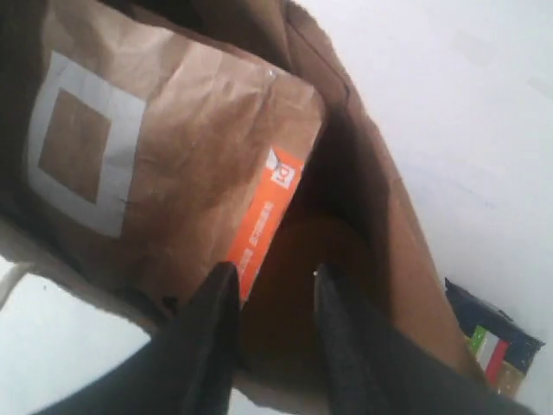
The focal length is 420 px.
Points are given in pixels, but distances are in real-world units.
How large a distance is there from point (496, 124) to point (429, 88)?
0.260ft

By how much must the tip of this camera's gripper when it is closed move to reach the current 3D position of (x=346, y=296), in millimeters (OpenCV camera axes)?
(15, -8, -19)

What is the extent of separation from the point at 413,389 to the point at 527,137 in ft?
1.527

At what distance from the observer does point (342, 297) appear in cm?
9.9

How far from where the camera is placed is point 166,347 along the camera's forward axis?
0.075 metres

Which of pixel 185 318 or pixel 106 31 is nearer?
pixel 185 318

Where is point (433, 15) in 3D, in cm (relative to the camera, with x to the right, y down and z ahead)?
(18.2, -20.1, 49.5)

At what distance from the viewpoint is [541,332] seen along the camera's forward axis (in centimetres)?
39.2

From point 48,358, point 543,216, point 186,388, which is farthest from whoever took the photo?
point 543,216

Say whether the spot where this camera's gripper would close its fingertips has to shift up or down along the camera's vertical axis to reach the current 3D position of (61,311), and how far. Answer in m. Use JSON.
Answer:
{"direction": "down", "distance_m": 0.072}

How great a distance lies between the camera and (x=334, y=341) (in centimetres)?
9.3

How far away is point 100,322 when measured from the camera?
37.0cm

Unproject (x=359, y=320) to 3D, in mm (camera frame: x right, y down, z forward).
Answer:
(18, 28, 90)

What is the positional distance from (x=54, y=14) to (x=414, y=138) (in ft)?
1.159

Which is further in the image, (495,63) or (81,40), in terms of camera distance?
(495,63)

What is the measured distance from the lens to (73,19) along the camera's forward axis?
0.626ft

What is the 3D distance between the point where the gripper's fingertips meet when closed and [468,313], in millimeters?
326

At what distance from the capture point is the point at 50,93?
7.60 inches

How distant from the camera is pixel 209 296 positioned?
95 millimetres

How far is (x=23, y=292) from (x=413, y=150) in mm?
389

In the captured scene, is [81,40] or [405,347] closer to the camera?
[405,347]

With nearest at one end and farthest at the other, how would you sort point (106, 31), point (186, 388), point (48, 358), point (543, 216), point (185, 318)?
point (186, 388) < point (185, 318) < point (106, 31) < point (48, 358) < point (543, 216)

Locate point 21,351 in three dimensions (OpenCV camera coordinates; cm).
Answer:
(-21.1, 13.5, 35.7)

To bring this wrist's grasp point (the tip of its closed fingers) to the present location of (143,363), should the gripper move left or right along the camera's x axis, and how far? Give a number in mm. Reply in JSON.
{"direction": "left", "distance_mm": 23}

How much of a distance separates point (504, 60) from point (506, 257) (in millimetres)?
223

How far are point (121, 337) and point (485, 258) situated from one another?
1.117 feet

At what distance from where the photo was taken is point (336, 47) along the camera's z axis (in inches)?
18.80
